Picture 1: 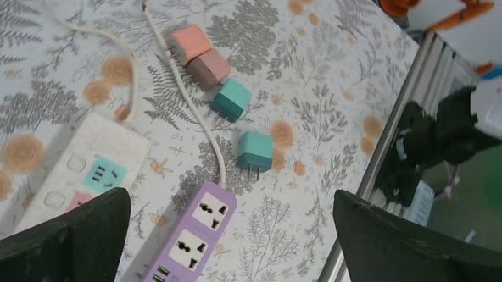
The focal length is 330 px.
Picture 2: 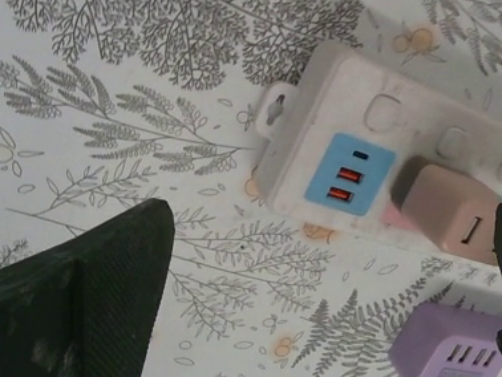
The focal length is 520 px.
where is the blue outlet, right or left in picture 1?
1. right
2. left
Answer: 2.
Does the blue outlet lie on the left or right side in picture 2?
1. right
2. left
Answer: 1.
